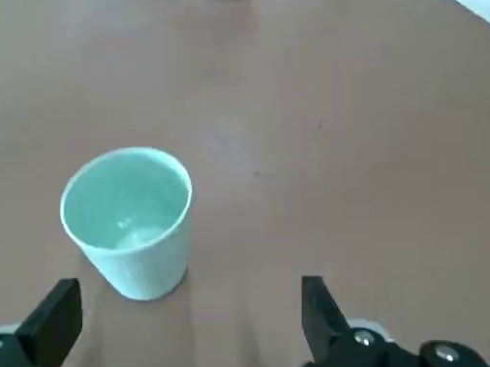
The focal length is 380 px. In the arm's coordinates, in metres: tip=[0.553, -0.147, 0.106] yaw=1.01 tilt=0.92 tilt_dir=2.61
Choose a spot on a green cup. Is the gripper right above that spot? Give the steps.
Green cup: pixel (129, 222)
Spot straight below the gripper: (208, 360)
Gap right in the picture ≈ -0.059 m
Gap up in the picture ≈ 0.089 m
Picture right, in the arm's axes = (cos(yaw), sin(yaw)) = (cos(1.01), sin(1.01)) = (0.532, 0.847)
Picture up, in the arm's axes = (-sin(yaw), cos(yaw)) = (-0.847, 0.532)
Move = gap right * picture right + gap up * picture up = -0.059 * (0.532, 0.847) + 0.089 * (-0.847, 0.532) = (-0.107, -0.003) m
Goal = tip + move = (0.553, -0.147) + (-0.107, -0.003) = (0.446, -0.150) m
Length of the move = sqrt((-0.107)^2 + (-0.003)^2) = 0.107 m
Lined up (within 0.02 m)? 0.107 >= 0.02, so no
